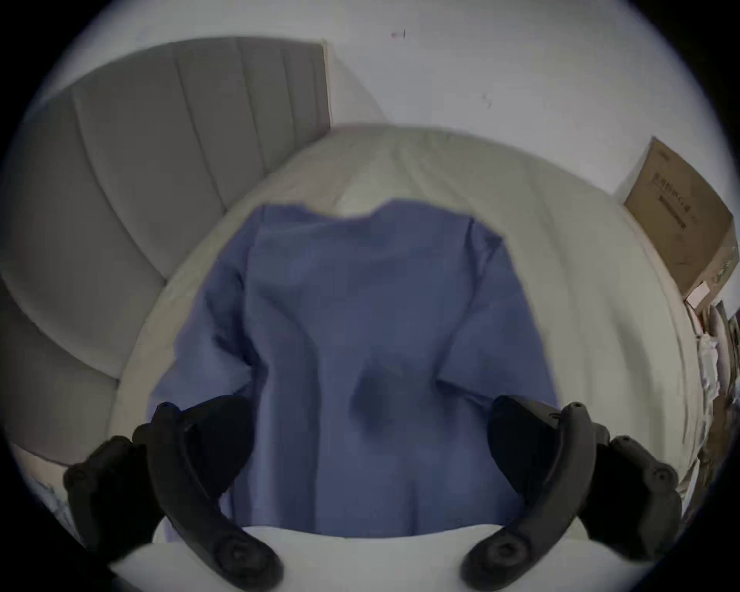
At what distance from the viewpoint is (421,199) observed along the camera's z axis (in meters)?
0.293

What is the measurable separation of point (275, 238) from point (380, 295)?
139 mm

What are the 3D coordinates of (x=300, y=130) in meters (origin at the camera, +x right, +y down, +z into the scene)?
(-0.188, -0.450, 0.463)

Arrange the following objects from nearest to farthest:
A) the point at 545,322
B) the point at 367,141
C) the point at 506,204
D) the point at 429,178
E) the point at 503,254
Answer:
the point at 545,322, the point at 503,254, the point at 506,204, the point at 429,178, the point at 367,141

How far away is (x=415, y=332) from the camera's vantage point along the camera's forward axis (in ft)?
0.561

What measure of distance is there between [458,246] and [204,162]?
1.240 ft

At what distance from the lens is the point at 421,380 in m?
0.153

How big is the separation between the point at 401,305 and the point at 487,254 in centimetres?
12.4

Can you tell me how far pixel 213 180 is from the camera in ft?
0.848

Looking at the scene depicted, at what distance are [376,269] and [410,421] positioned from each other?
0.439ft

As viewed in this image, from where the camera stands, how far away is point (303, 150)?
0.462 meters

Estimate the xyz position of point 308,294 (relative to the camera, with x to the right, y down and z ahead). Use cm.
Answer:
(-5.6, -0.3, 19.3)

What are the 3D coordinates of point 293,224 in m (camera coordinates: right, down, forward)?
(-0.093, -0.087, 0.245)

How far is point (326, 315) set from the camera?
0.181 meters

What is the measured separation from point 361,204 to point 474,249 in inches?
6.37

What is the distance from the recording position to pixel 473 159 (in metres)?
0.432

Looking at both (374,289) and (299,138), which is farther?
(299,138)

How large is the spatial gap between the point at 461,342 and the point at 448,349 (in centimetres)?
1.3

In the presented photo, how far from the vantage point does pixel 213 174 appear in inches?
9.97

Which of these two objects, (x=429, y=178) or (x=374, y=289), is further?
(x=429, y=178)

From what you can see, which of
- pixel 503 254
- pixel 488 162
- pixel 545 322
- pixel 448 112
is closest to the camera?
pixel 545 322

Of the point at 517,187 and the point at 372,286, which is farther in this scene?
the point at 517,187

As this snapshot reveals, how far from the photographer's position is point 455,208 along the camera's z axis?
0.926ft
